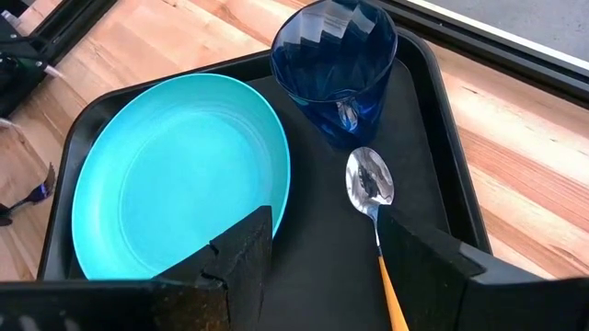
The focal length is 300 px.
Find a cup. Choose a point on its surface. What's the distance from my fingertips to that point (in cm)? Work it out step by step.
Where the fingertips would meet: pixel (328, 216), depth: about 10.9 cm
Cup: pixel (334, 45), depth: about 24.2 cm
Ahead = object depth - fingertip depth = 24.2 - 10.9 = 13.3 cm
Right of the fingertips: about 1.8 cm
Down from the fingertips: about -11.7 cm
Total distance = sqrt(ahead^2 + right^2 + down^2) = sqrt(13.3^2 + 1.8^2 + (-11.7)^2) = 17.8 cm
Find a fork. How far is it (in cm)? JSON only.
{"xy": [41, 191], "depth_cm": 39.5}
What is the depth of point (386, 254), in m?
0.096
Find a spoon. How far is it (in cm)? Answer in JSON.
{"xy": [369, 179], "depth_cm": 27.9}
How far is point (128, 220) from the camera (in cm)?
34.2
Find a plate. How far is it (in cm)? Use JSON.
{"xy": [187, 165], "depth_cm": 34.7}
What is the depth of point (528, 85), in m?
0.271
